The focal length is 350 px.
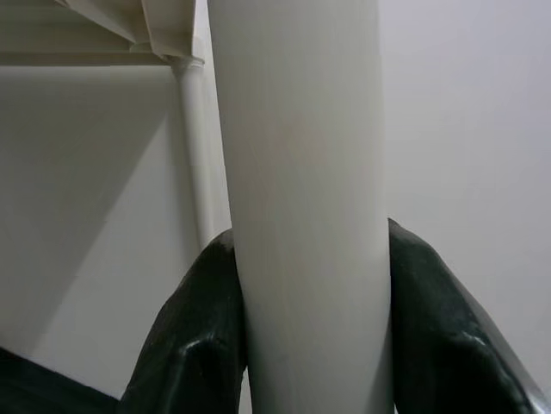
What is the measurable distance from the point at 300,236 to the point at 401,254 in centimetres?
2.3

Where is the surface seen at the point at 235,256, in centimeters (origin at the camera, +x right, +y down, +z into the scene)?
(-0.8, 1.1, 7.1)

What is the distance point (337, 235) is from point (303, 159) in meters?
0.015

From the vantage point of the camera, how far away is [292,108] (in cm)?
6.0

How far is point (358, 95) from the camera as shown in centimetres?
6.2

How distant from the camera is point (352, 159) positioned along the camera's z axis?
62 mm

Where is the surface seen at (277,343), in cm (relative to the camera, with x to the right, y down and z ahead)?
(0.1, 2.7, 6.6)

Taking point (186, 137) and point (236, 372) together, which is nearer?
point (236, 372)

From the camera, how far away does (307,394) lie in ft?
0.218

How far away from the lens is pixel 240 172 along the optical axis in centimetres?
6.5

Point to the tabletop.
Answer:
(102, 29)

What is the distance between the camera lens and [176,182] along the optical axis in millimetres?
471

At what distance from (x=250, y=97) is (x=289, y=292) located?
0.036m

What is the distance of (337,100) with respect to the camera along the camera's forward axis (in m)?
0.060

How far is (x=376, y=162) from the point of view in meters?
0.065

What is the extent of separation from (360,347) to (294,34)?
5.7 centimetres

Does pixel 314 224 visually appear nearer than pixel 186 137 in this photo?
Yes
